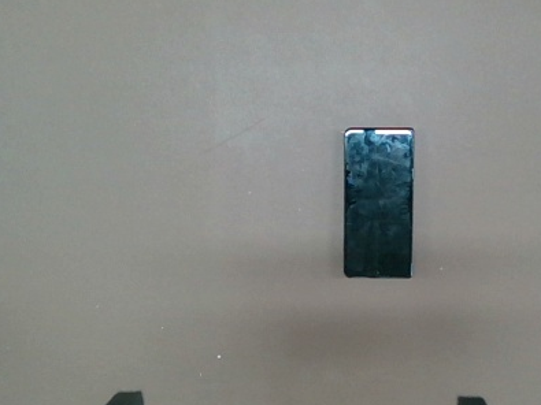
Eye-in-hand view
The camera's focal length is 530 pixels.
A string stretched from the slim black phone seen at (380,203) to point (349,22) would measure 18.7 cm.
The camera sees the slim black phone seen at (380,203) at a depth of 54.0 cm.
The depth of point (289,401) is 58.0 cm.
The camera is separated from point (349,22) by 53.9 cm.
In this image, the depth of point (100,344) is roughly 60.1 cm.
